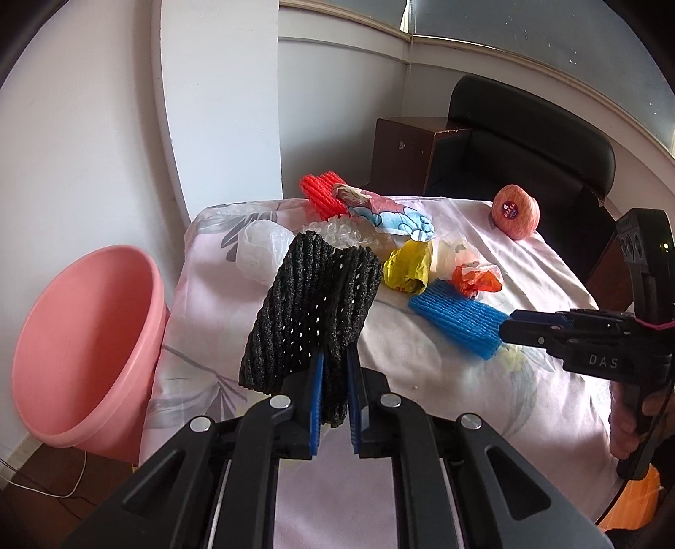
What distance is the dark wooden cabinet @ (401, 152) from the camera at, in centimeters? 63.9 cm
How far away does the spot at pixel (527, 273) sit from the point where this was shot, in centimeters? 26.8 cm
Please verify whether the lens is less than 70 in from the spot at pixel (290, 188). Yep
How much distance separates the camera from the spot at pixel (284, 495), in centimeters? 11.5 cm
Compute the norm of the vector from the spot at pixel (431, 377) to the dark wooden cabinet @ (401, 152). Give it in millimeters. 648 mm
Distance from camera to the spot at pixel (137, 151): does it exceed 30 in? Nope
